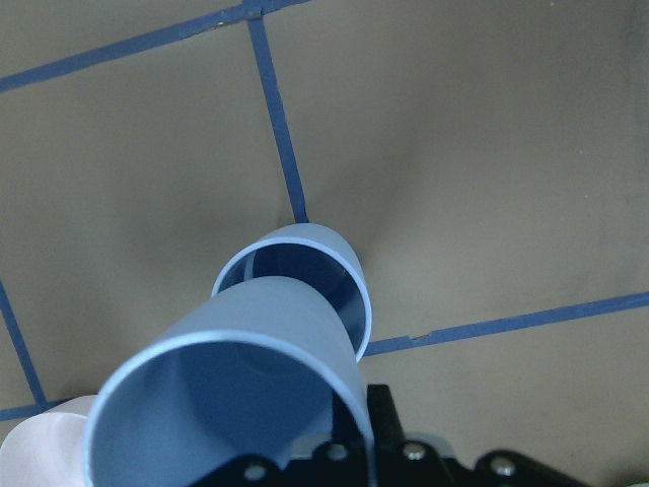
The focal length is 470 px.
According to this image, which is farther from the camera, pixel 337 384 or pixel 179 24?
pixel 179 24

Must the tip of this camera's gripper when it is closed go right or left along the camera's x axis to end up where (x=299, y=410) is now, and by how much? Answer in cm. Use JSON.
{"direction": "left", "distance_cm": 2.3}

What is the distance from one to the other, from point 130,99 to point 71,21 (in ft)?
0.201

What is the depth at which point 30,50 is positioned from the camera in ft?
1.023

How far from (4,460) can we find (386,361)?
28.4cm

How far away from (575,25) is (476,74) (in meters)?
0.062

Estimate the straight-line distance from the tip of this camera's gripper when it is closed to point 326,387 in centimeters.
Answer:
4.9

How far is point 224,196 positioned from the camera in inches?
12.62

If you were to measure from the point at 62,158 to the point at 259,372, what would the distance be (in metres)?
0.219

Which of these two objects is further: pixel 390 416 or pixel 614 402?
pixel 614 402

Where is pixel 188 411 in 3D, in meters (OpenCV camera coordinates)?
(-0.052, 0.064, 0.178)

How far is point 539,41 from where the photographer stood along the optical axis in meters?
0.281

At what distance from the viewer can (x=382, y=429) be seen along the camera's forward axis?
4.97 inches

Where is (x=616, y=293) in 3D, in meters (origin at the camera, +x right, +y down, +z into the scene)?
(0.190, 0.033, 0.309)

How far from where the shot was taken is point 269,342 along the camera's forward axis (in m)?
0.125

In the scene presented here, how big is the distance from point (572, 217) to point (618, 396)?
13.2 cm

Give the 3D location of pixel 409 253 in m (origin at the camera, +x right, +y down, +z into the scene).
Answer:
(0.055, 0.006, 0.316)

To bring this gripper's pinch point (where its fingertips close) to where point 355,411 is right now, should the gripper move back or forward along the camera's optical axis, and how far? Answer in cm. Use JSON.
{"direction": "back", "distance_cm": 3.6}

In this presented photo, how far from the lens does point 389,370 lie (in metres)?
0.336

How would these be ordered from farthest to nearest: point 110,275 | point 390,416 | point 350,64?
point 110,275
point 350,64
point 390,416

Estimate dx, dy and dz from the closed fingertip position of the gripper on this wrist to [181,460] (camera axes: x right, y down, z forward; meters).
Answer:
(-0.062, 0.017, 0.003)

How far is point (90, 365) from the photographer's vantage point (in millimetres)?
360

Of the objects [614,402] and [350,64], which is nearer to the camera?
[350,64]

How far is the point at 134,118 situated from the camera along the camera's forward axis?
315mm

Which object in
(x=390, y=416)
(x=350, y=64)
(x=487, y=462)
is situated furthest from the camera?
(x=350, y=64)

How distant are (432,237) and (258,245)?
13.1 cm

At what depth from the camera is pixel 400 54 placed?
0.290 m
